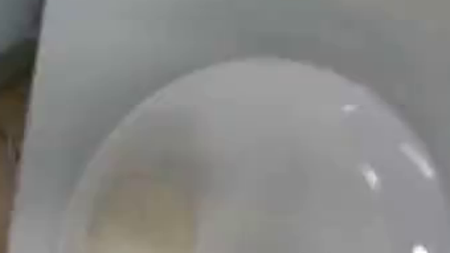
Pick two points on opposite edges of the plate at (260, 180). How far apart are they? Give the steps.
Actual size ≈ 27.7 cm
Edges: (79, 186), (437, 176)
Apparent size = √((437 - 79)² + (186 - 176)²) = 358 px
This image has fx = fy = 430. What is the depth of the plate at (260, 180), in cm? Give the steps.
Depth = focal length · actual size / apparent size = 430 · 27.7 / 358 = 33.3 cm
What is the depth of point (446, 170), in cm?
37.1
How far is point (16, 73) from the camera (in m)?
0.907
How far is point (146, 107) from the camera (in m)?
0.307
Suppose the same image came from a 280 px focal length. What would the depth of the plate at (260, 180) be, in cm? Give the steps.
Depth = focal length · actual size / apparent size = 280 · 27.7 / 358 = 21.7 cm
